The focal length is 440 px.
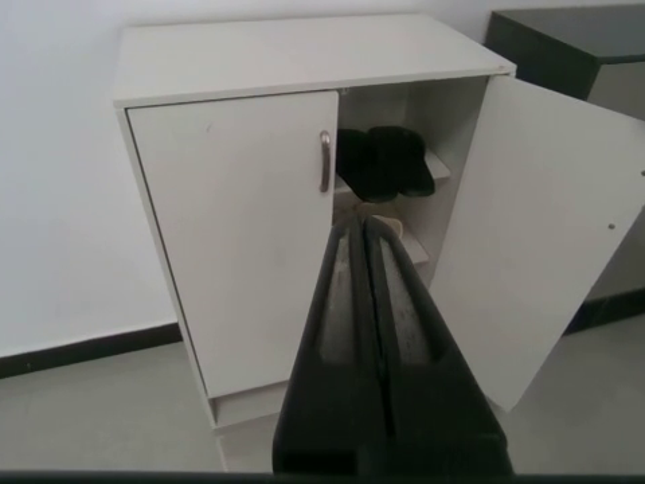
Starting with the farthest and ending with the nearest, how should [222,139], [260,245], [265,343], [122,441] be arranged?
[122,441] > [265,343] > [260,245] > [222,139]

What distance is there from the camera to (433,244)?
3.100ft

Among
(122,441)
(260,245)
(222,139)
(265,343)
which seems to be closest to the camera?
(222,139)

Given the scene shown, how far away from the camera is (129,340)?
45.86 inches

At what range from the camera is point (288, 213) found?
0.658 m

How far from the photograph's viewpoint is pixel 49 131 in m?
0.776

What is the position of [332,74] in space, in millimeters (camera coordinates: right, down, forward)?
(13, -212, 558)

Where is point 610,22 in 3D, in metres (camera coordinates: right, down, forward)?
(0.560, -0.427, 0.846)

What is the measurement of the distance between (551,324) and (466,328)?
196 millimetres

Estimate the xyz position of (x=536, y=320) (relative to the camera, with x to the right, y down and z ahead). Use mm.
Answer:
(383, 140, 776)

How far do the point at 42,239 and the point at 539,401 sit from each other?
1.271 metres

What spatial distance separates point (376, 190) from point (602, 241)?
0.348 m

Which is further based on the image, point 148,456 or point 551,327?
point 148,456

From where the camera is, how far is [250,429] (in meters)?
1.060

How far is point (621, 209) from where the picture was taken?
594 mm

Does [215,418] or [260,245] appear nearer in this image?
[260,245]

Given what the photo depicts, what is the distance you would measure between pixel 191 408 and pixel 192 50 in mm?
844

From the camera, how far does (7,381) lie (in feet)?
3.648

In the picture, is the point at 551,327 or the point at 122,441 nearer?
the point at 551,327

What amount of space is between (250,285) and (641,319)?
4.344 feet

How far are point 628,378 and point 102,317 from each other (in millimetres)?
1448

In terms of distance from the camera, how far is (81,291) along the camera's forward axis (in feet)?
3.345

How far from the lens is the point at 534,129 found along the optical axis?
0.635 meters
